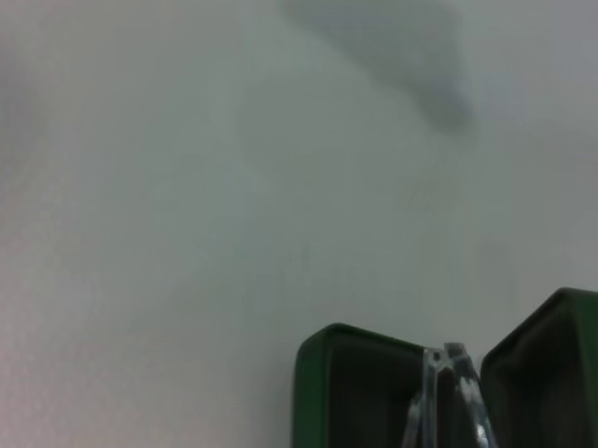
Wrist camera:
**Distance between the surface at (152,107) and the surface at (215,130) please
(Unit: mm) Return JSON.**
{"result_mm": 22}

**please estimate depth for the surface at (71,262)
(Unit: mm) Return JSON.**
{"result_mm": 219}

**The surface at (372,257) is how far from the camera? (Unit: mm) Return JSON.**
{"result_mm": 268}

**Depth to the surface at (140,160), please. (Unit: mm) Return JSON.**
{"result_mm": 245}

